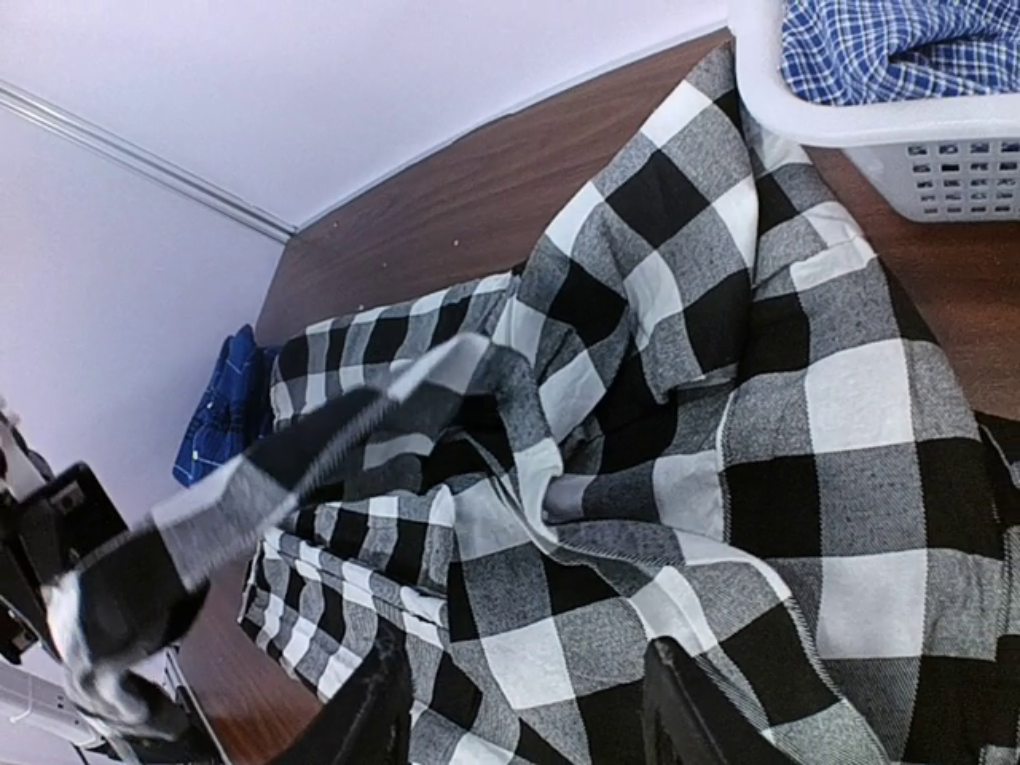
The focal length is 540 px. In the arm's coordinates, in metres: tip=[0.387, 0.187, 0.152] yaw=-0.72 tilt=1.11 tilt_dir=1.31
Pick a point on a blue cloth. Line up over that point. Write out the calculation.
Blue cloth: pixel (851, 51)
Going straight down, the gripper lands at: (738, 646)
Gap right in the picture ≈ 0.106 m
Gap up in the picture ≈ 0.135 m
Picture right, in the arm's axes = (cos(yaw), sin(yaw)) = (cos(-0.72), sin(-0.72)) = (0.752, -0.659)
Picture up, in the arm's axes = (-sin(yaw), cos(yaw)) = (0.659, 0.752)
Move = gap right × picture right + gap up × picture up = 0.106 × (0.752, -0.659) + 0.135 × (0.659, 0.752) = (0.169, 0.032) m
Goal = tip + move = (0.387, 0.187) + (0.169, 0.032) = (0.556, 0.219) m
Distance to move = √(0.169² + 0.032²) = 0.172 m
Lined up before moving (within 0.02 m)? 0.172 ≥ 0.02, so no
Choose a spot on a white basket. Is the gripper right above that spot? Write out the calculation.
White basket: pixel (941, 158)
Going straight down, the gripper lands at: (738, 646)
Gap right in the picture ≈ 0.120 m
Gap up in the picture ≈ 0.121 m
Picture right, in the arm's axes = (cos(yaw), sin(yaw)) = (cos(-0.72), sin(-0.72)) = (0.752, -0.659)
Picture up, in the arm's axes = (-sin(yaw), cos(yaw)) = (0.659, 0.752)
Move = gap right × picture right + gap up × picture up = 0.120 × (0.752, -0.659) + 0.121 × (0.659, 0.752) = (0.170, 0.012) m
Goal = tip + move = (0.387, 0.187) + (0.170, 0.012) = (0.557, 0.199) m
Distance to move = √(0.170² + 0.012²) = 0.170 m
Lined up (within 0.02 m)? 0.170 ≥ 0.02, so no
